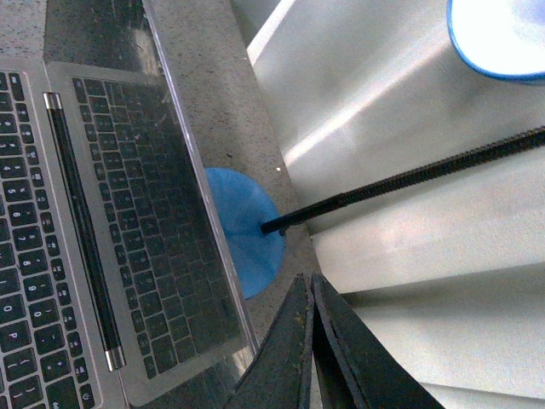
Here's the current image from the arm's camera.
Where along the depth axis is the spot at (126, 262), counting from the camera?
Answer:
290 millimeters
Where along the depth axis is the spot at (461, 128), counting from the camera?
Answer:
281 millimeters
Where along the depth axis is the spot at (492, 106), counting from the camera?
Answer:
259 millimeters
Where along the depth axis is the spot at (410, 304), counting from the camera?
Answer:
350 millimeters
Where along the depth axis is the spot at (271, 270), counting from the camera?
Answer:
355 millimeters
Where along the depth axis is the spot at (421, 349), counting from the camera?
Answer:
317 millimeters
